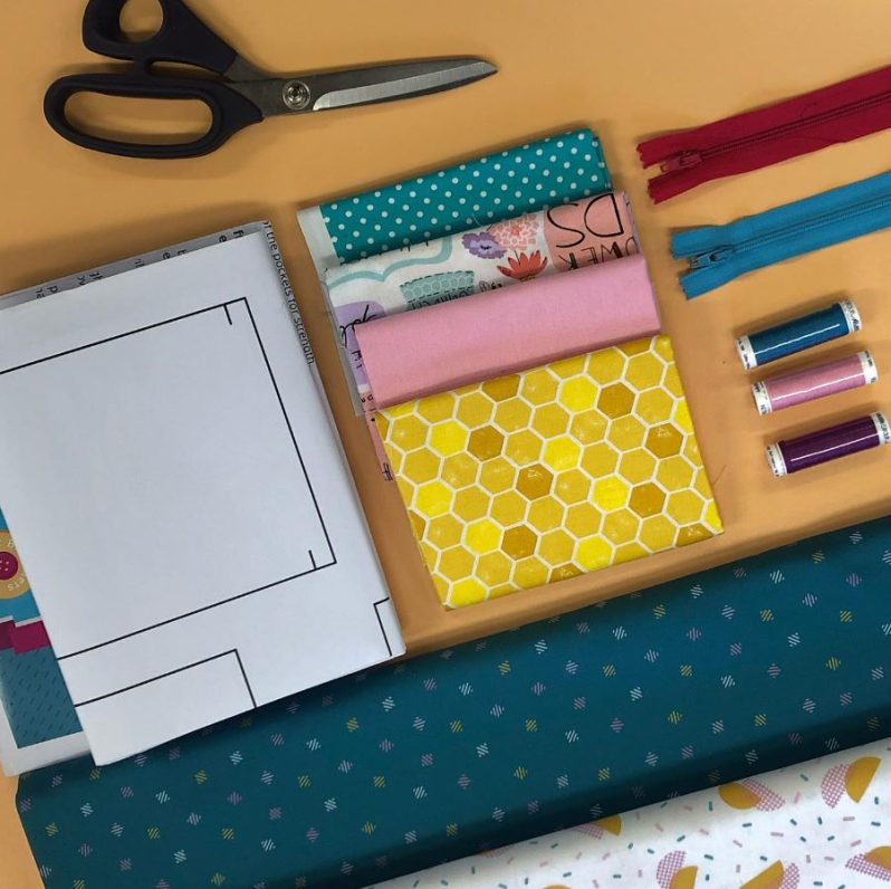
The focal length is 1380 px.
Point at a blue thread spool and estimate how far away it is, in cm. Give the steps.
Position in the image: (798, 334)
Opposite edges: (739, 355), (859, 313)
Span in the image = √((859 − 739)² + (355 − 313)²) = 127 px
Physical span ≈ 5.5 cm
Depth = focal length × physical span ÷ span in the image = 1380 × 5.5 ÷ 127 = 59.8 cm
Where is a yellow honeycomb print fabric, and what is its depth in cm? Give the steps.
Position in the image: (552, 470)
Opposite edges: (408, 504), (696, 440)
Span in the image = √((696 − 408)² + (504 − 440)²) = 295 px
Physical span ≈ 12.8 cm
Depth = focal length × physical span ÷ span in the image = 1380 × 12.8 ÷ 295 = 59.9 cm
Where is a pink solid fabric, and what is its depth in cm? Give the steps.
Position in the image: (508, 330)
Opposite edges: (365, 367), (653, 294)
Span in the image = √((653 − 365)² + (367 − 294)²) = 297 px
Physical span ≈ 12.8 cm
Depth = focal length × physical span ÷ span in the image = 1380 × 12.8 ÷ 297 = 59.5 cm
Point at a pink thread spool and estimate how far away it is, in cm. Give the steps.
Position in the image: (815, 383)
Opposite edges: (755, 400), (874, 365)
Span in the image = √((874 − 755)² + (400 − 365)²) = 124 px
Physical span ≈ 5.4 cm
Depth = focal length × physical span ÷ span in the image = 1380 × 5.4 ÷ 124 = 60.1 cm
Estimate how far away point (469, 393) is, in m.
0.595
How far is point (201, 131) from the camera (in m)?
0.609
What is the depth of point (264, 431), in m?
0.609
